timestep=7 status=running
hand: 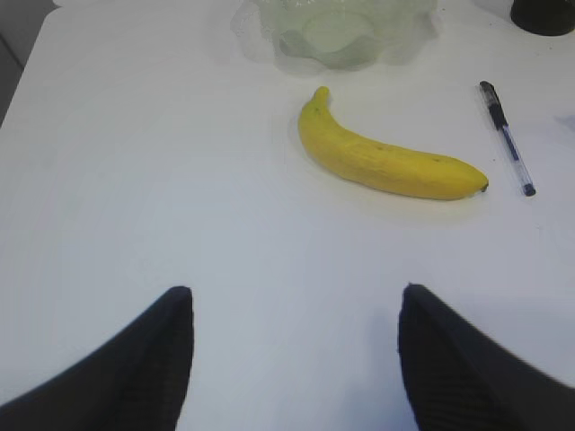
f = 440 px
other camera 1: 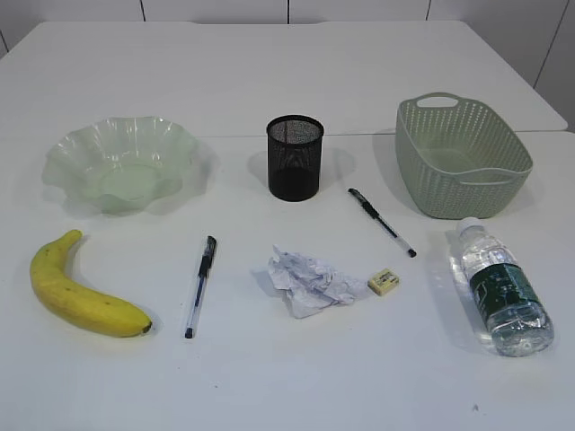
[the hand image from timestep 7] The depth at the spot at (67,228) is 409 mm.
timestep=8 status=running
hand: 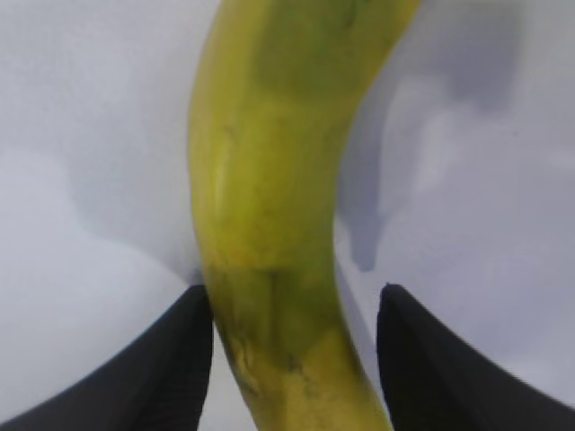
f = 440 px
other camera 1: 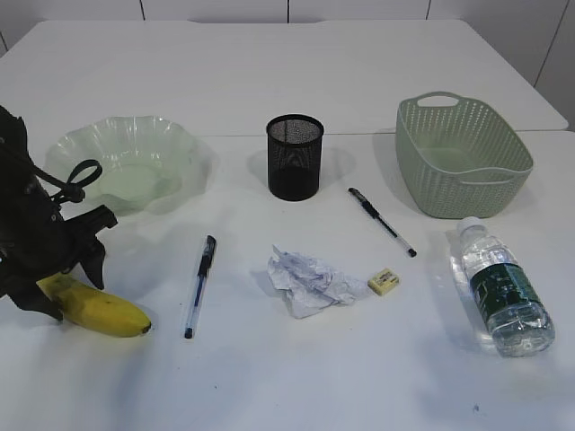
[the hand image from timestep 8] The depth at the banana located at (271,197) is 90 mm.
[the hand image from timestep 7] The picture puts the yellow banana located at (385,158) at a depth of 388 mm.
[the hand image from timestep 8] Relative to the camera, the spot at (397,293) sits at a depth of 111 mm.
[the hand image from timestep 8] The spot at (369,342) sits 150 mm from the camera.
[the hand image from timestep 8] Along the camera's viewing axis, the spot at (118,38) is 111 mm out.
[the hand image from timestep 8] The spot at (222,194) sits 91 mm from the camera.
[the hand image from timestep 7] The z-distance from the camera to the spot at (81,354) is 340 mm.
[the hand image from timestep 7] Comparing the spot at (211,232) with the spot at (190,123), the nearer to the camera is the spot at (211,232).
